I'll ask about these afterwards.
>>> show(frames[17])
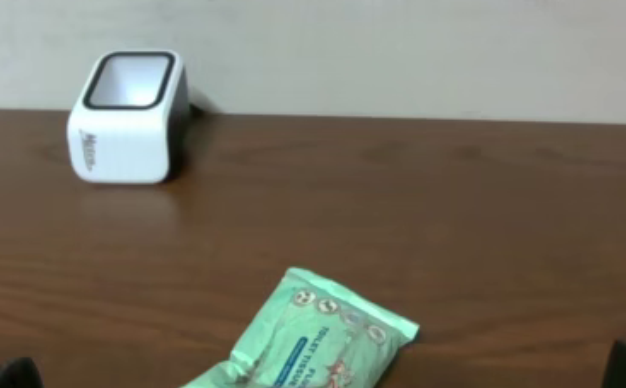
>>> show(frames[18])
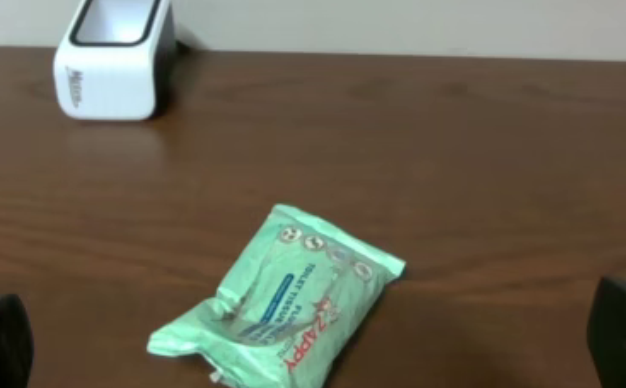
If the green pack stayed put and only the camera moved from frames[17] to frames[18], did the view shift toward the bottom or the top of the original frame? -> the bottom
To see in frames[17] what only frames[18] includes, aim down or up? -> down
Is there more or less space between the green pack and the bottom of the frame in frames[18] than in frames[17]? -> more
